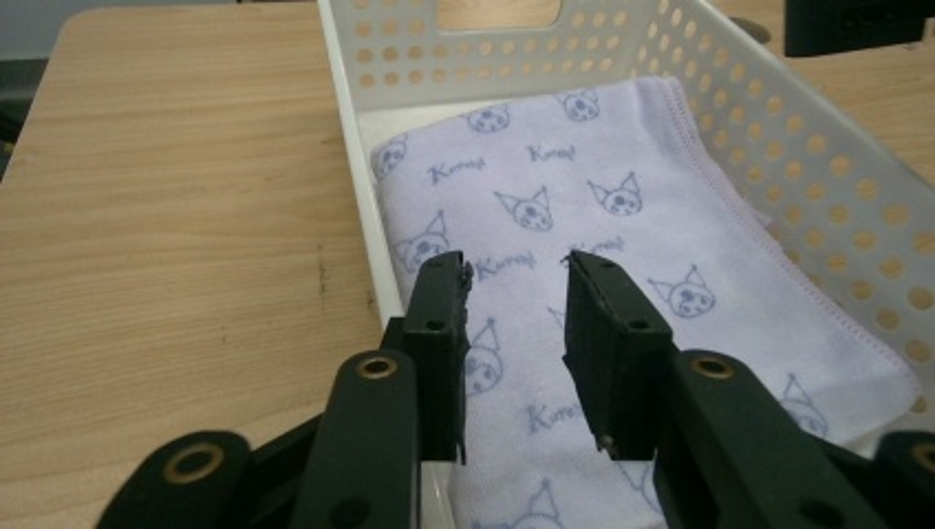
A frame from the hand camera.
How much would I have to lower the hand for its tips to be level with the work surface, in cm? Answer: 9.6 cm.
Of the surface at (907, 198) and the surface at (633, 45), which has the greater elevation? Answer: The surface at (907, 198).
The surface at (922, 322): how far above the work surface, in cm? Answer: 4.6 cm.
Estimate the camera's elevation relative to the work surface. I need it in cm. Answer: 18.8 cm.
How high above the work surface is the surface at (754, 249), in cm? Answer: 2.7 cm.
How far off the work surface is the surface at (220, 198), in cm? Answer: 0.0 cm.
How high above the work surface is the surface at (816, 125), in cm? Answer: 7.3 cm.
